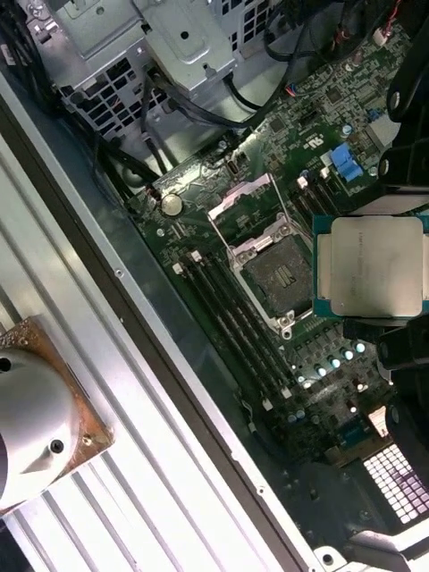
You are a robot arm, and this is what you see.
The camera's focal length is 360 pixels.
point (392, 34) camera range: 32.0 centimetres
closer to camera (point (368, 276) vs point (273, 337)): point (368, 276)
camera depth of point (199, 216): 33.5 centimetres
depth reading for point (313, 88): 32.6 centimetres
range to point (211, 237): 33.4 centimetres
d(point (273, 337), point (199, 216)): 13.2 centimetres
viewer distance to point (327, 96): 32.4 centimetres
